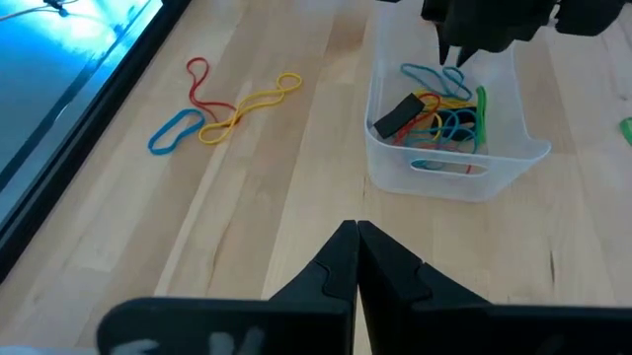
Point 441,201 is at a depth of 30 cm.
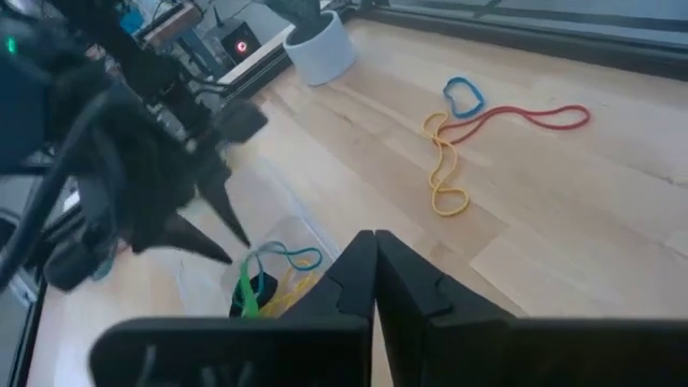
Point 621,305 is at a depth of 21 cm.
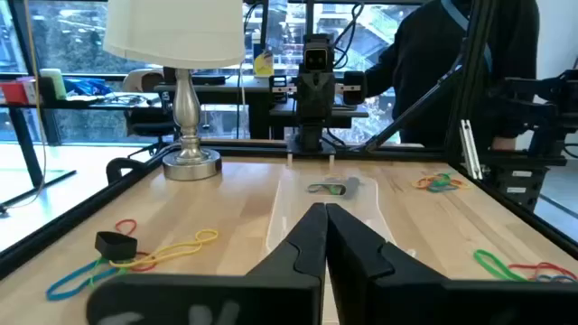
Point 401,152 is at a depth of 78 cm.
